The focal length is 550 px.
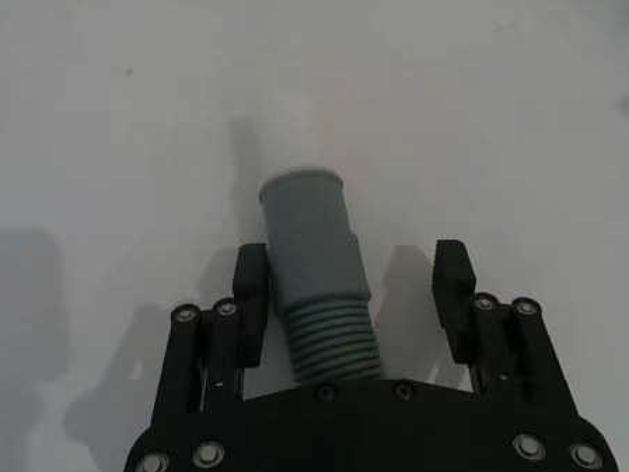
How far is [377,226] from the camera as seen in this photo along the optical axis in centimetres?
15.4

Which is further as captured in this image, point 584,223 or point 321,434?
point 584,223

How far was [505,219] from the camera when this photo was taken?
15.9 centimetres

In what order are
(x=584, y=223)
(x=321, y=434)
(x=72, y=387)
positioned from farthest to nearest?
(x=584, y=223), (x=72, y=387), (x=321, y=434)

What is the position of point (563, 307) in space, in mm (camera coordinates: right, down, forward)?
(69, 20, 152)

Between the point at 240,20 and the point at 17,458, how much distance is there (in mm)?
134

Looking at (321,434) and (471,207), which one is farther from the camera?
(471,207)

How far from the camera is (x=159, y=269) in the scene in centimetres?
14.5

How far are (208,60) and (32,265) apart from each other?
3.01 inches

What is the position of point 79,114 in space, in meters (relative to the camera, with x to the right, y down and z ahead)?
(-0.067, -0.035, 0.157)

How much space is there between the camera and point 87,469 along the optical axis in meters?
0.13

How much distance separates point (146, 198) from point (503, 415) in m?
0.10

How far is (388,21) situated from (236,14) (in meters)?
0.05

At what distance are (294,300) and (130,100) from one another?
7.6 centimetres

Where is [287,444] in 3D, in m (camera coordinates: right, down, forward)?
(-0.004, 0.036, 0.098)

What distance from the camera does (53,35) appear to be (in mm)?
165

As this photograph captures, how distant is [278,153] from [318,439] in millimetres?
85

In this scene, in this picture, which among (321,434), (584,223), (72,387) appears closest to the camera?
(321,434)

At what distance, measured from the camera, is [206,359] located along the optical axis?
13.6 cm

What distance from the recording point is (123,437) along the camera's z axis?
13.1cm

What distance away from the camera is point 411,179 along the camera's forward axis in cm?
16.0

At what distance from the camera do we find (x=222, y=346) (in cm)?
13.2

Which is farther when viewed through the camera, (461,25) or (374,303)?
(461,25)
